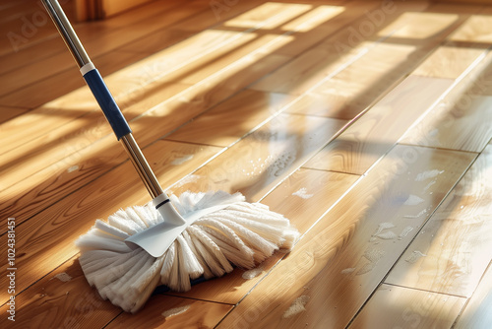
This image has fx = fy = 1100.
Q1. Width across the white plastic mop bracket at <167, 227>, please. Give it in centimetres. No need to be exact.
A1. about 7 cm

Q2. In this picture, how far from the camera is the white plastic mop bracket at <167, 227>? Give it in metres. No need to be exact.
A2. about 1.74 m

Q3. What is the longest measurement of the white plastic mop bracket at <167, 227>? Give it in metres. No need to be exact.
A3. about 0.17 m

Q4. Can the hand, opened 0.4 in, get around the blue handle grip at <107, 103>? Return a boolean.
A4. false

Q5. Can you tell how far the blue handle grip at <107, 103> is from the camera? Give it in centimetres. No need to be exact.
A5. about 174 cm

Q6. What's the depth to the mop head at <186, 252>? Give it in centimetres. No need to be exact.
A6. about 167 cm

